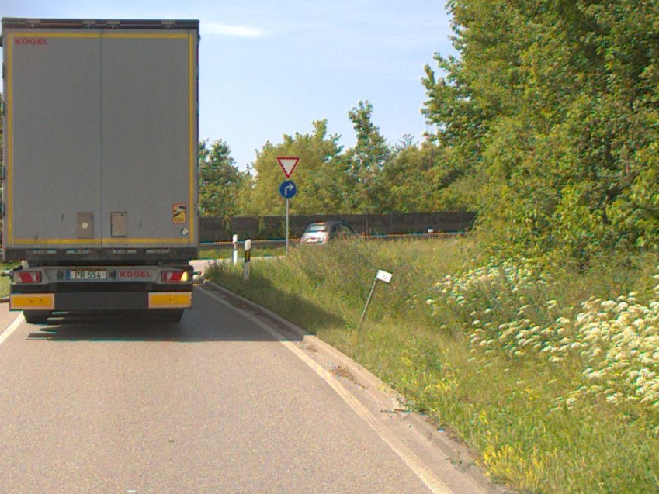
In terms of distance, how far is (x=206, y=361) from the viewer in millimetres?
14342

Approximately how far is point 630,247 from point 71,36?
8.41 meters

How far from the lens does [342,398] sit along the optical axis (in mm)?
11456

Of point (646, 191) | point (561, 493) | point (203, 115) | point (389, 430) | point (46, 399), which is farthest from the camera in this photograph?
point (646, 191)

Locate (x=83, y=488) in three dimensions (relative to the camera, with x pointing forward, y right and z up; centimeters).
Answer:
(726, -144, -135)

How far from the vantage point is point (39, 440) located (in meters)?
8.76

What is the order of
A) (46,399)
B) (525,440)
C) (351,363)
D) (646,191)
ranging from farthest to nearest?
(646,191), (351,363), (46,399), (525,440)

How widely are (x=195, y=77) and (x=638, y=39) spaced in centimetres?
688

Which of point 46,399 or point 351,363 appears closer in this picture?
point 46,399

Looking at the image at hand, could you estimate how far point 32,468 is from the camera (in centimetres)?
783

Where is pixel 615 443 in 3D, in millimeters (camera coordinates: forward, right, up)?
(8294, 1819, -1200)

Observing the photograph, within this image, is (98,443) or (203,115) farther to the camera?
(203,115)

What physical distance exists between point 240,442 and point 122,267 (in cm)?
1074

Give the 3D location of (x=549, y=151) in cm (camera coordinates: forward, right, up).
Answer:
(2209, 375, 157)

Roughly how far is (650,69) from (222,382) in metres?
9.83

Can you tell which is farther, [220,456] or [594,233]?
[594,233]

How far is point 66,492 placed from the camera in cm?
720

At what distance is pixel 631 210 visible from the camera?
18.2 metres

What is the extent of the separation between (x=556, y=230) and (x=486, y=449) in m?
13.5

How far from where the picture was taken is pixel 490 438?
8343 millimetres

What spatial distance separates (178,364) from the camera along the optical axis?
44.9 feet

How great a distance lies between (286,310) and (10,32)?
6.26 m

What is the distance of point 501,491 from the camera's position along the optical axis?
7353mm
